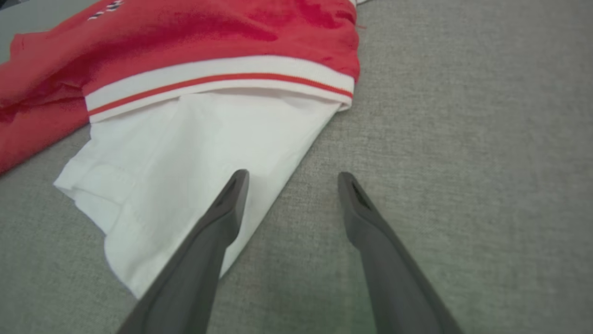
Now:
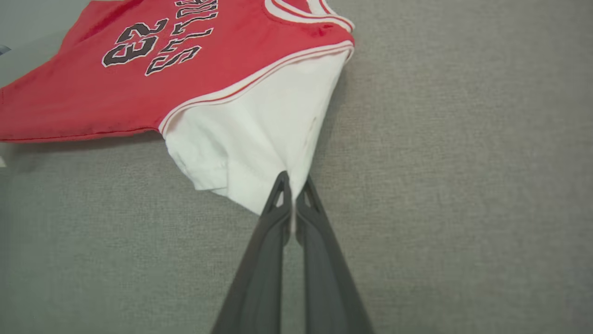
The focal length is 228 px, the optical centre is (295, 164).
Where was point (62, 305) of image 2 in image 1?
out of view
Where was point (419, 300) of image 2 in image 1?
out of view
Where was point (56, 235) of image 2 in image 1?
out of view
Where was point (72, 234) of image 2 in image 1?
out of view
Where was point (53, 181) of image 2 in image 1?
out of view
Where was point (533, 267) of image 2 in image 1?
out of view
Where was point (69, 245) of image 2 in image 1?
out of view
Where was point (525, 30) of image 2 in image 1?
out of view
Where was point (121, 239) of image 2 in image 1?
out of view
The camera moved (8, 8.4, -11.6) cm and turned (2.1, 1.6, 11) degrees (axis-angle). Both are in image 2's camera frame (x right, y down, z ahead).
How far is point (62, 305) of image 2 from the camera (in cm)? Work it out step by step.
Same point in image 1: out of view, so can't triangulate
Estimated depth ≈ 18.8 cm
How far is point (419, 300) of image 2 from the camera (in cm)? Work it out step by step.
Same point in image 1: out of view, so can't triangulate
Estimated depth ≈ 14.4 cm
